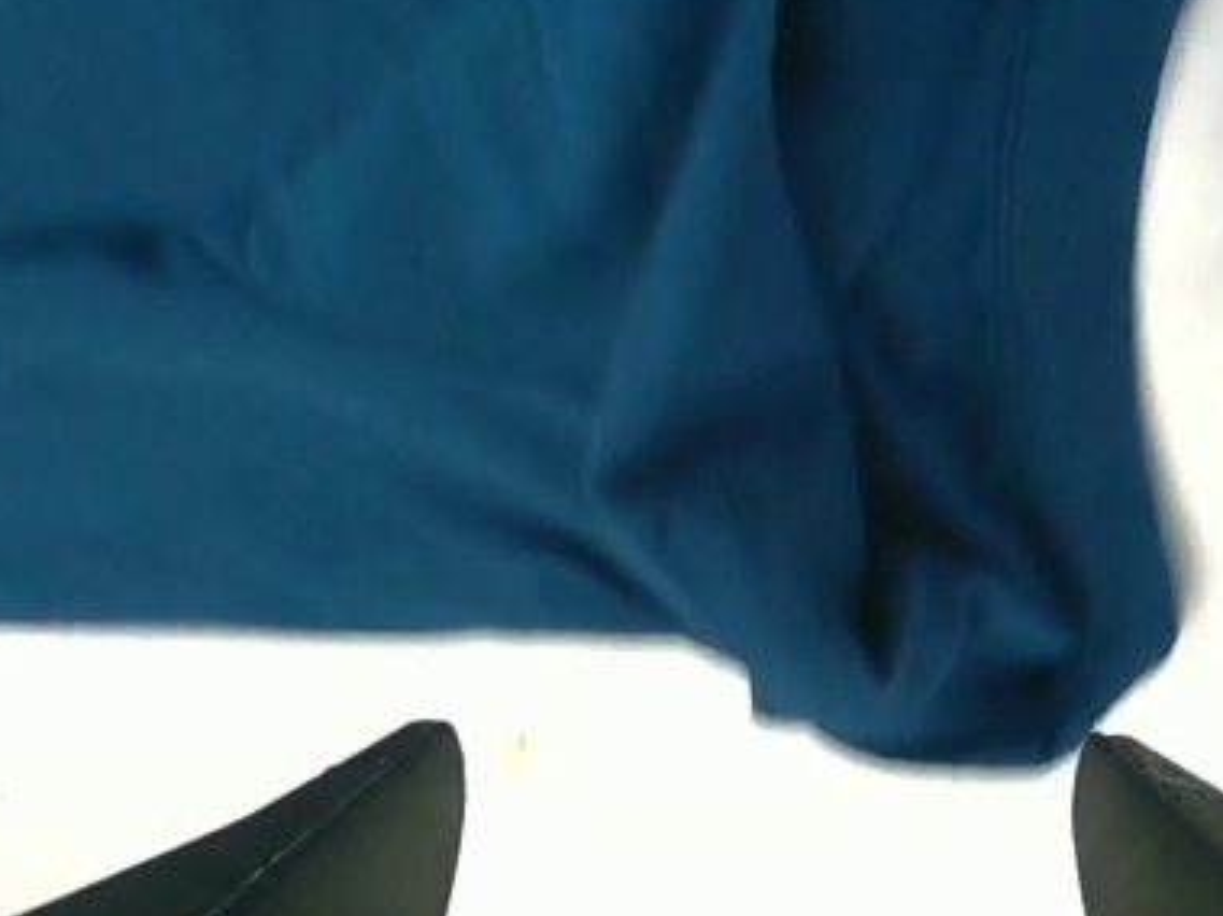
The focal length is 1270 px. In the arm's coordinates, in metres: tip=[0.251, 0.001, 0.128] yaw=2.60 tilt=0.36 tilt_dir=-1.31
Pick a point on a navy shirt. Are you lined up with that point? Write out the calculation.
Navy shirt: at (563, 227)
Where the gripper would land: (948, 335)
Gap right in the image ≈ -0.081 m
Gap up in the image ≈ 0.014 m
Image right, in the arm's axes = (cos(yaw), sin(yaw)) = (cos(2.60), sin(2.60)) = (-0.857, 0.516)
Image up, in the arm's axes = (-sin(yaw), cos(yaw)) = (-0.516, -0.857)
Move = gap right × image right + gap up × image up = -0.081 × (-0.857, 0.516) + 0.014 × (-0.516, -0.857) = (0.062, -0.054) m
New position = tip + move = (0.251, 0.001) + (0.062, -0.054) = (0.313, -0.053) m
Distance to move = √(0.062² + (-0.054)²) = 0.082 m
Lined up (within 0.02 m)? 0.082 ≥ 0.02, so no
